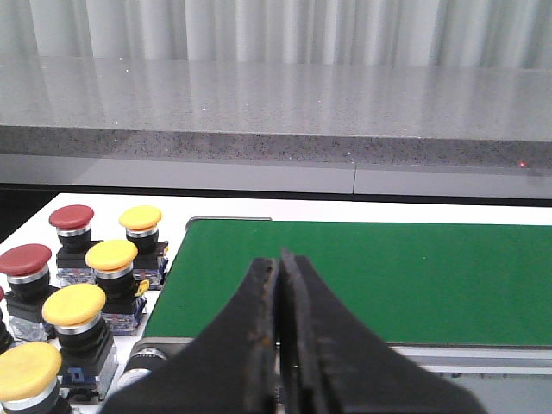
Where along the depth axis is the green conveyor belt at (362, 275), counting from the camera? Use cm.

The green conveyor belt at (362, 275) is at a depth of 32.2 cm.

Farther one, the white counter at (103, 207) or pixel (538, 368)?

Checking the white counter at (103, 207) against pixel (538, 368), the farther from the camera turns out to be the white counter at (103, 207).

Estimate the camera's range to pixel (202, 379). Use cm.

In this image, the depth of pixel (202, 379) is roughly 6.0 cm.

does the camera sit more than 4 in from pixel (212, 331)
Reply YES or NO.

NO

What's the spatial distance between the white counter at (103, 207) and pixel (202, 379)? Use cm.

Straight-line distance, the white counter at (103, 207) to pixel (202, 379): 55.3 cm.

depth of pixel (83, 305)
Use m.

The distance between the lens and pixel (83, 305) is 0.281 m.

